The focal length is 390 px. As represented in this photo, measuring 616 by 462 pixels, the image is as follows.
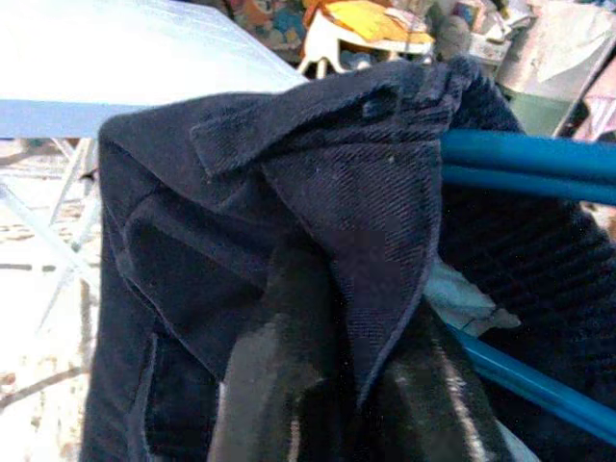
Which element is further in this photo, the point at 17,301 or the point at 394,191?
the point at 17,301

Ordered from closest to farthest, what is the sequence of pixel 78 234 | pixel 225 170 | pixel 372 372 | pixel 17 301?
pixel 372 372 < pixel 225 170 < pixel 78 234 < pixel 17 301

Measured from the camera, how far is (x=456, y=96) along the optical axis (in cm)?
6.2

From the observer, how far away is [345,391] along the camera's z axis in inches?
2.33

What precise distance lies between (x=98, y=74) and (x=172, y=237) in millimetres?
466

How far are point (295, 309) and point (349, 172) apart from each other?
0.024 m

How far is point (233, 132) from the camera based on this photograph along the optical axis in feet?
0.265

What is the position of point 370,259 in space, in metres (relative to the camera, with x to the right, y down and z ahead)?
(0.010, 0.005, 0.064)

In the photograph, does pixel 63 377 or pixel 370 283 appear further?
pixel 63 377

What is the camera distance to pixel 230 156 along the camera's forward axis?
81mm

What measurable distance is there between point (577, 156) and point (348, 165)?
0.037 meters

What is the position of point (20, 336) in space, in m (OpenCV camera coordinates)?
(-0.686, 0.255, 0.926)

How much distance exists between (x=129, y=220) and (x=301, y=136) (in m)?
0.076

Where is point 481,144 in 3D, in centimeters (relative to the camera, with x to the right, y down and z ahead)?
(3.0, -1.5, 6.9)

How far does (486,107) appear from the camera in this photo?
72 millimetres

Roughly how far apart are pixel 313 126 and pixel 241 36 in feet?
2.811

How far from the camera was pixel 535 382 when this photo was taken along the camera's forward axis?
10.3 centimetres

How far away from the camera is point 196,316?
0.126 meters

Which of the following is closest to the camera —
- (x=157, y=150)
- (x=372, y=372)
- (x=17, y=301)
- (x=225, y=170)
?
(x=372, y=372)

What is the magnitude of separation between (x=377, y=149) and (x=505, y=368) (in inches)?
2.99

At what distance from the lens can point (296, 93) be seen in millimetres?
71

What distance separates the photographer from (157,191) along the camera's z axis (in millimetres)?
114

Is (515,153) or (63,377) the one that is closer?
(515,153)
